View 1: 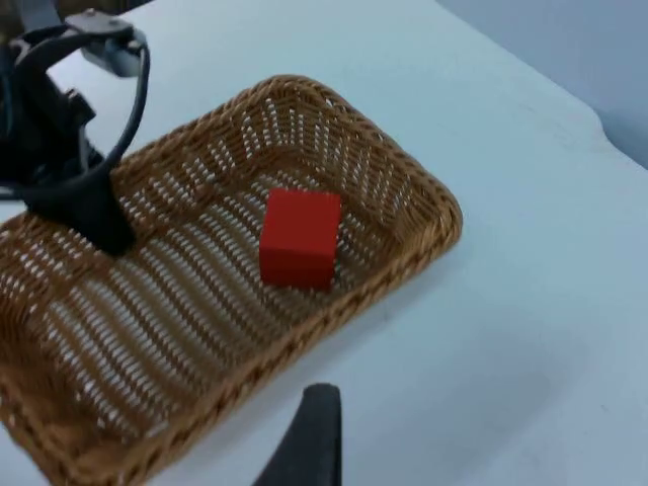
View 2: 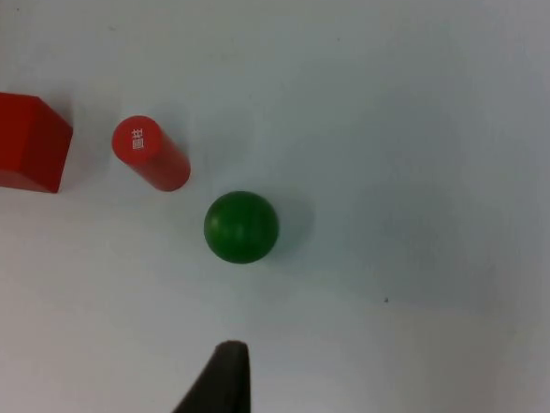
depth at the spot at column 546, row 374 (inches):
12.6
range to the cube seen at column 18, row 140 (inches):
13.3
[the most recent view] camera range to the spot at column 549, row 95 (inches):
14.3
